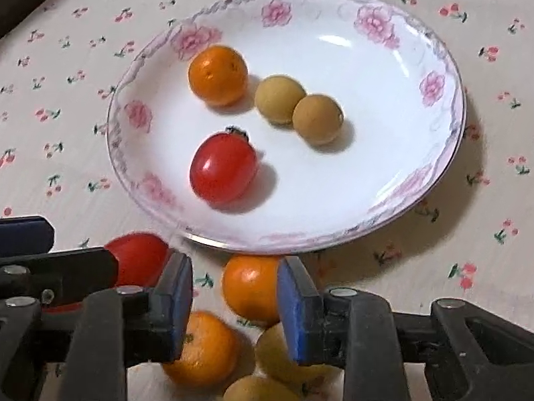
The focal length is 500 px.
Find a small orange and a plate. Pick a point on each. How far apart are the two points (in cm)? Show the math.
Small orange: at (253, 288), depth ~ 19.5 cm
Plate: at (335, 42), depth ~ 30.0 cm
Difference across the image ~ 13.4 cm
Depth difference = 30.0 - 19.5 = 10.5 cm
Distance = sqrt(difference across the image**2 + depth difference**2) = sqrt(13.4**2 + 10.5**2) = 17.0 cm
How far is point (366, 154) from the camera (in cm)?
24.9
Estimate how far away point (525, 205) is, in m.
0.216
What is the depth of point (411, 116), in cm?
25.2
